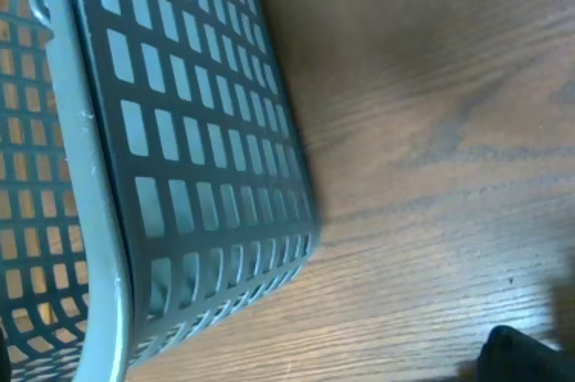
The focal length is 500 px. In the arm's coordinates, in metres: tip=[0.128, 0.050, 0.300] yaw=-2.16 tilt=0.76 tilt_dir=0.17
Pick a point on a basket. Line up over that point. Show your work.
Basket: at (57, 194)
Where the gripper would land: (474, 252)
Error right in the image: about -0.315 m
Error up in the image: about 0.041 m
Image right, in the arm's axes = (cos(yaw), sin(yaw)) = (cos(-2.16), sin(-2.16)) = (-0.556, -0.831)
Image up, in the arm's axes = (-sin(yaw), cos(yaw)) = (0.831, -0.556)
Move = error right * image right + error up * image up = -0.315 * (-0.556, -0.831) + 0.041 * (0.831, -0.556) = (0.209, 0.239) m
Target = tip + move = (0.128, 0.050) + (0.209, 0.239) = (0.337, 0.289) m
Distance to move = sqrt(0.209^2 + 0.239^2) = 0.317 m
Lined up before the move (within 0.02 m)? 0.317 >= 0.02, so no
